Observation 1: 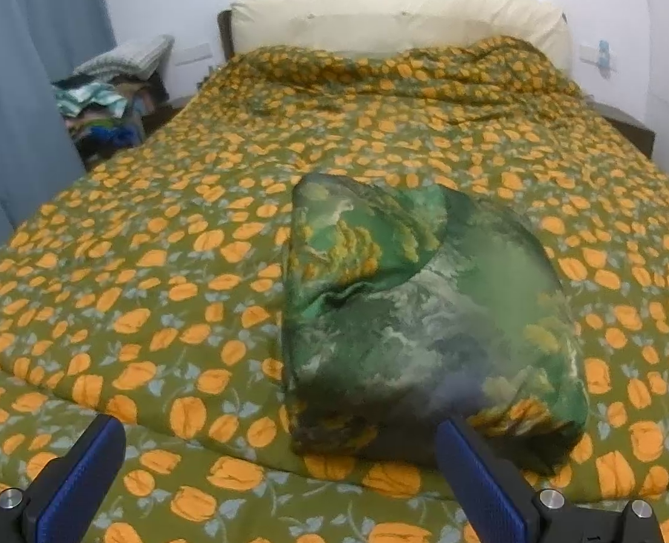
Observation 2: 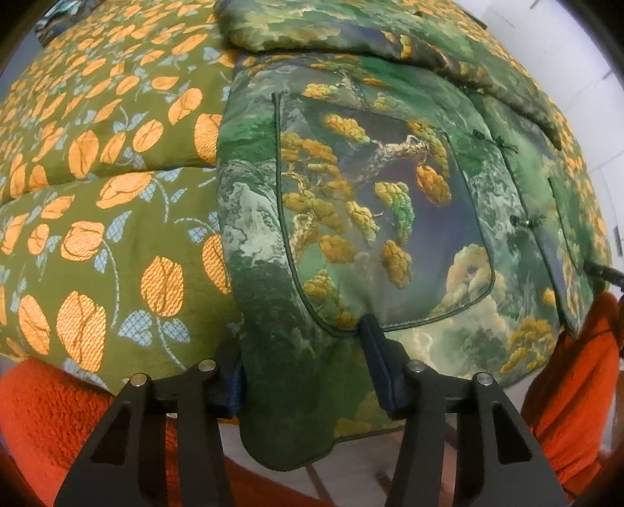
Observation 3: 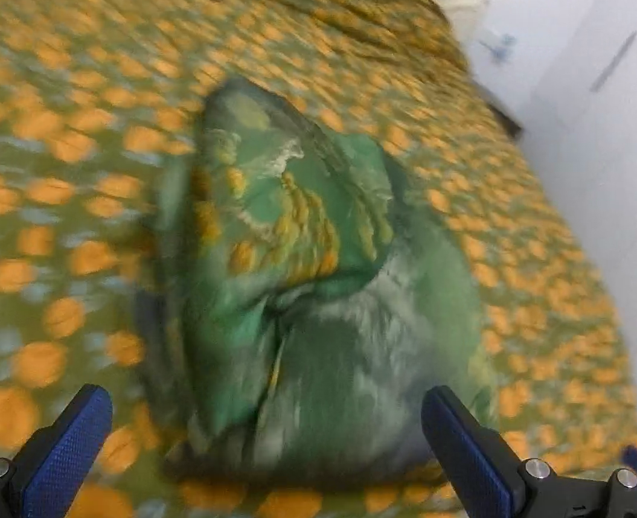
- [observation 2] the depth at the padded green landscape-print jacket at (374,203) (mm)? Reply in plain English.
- It's roughly 127 mm from the lens.
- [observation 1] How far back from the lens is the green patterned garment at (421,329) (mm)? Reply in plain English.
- The green patterned garment at (421,329) sits about 255 mm away.
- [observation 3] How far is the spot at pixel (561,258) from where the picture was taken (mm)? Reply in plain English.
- That's 746 mm.
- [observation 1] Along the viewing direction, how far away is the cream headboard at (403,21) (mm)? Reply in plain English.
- Its depth is about 1441 mm.
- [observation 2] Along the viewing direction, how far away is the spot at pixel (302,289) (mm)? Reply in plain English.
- It's roughly 106 mm from the lens.
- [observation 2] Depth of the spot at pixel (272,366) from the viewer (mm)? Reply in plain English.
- Estimated at 90 mm.
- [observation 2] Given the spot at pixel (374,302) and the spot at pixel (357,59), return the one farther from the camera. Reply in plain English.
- The farther one is the spot at pixel (357,59).
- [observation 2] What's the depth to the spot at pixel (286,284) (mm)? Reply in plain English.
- The spot at pixel (286,284) sits about 104 mm away.
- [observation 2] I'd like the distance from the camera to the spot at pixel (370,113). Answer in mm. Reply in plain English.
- The depth is 147 mm.
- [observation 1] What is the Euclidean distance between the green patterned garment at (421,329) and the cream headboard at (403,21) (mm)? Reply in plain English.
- Best guess: 1719 mm.
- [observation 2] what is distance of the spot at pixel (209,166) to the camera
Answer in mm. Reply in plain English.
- I'd say 145 mm.
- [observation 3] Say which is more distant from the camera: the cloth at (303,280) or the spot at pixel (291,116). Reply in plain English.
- Farther: the spot at pixel (291,116)
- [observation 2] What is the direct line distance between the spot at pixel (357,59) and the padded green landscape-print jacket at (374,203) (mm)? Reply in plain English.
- Looks like 167 mm.
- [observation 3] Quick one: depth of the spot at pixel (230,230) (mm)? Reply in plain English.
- It's 169 mm away.
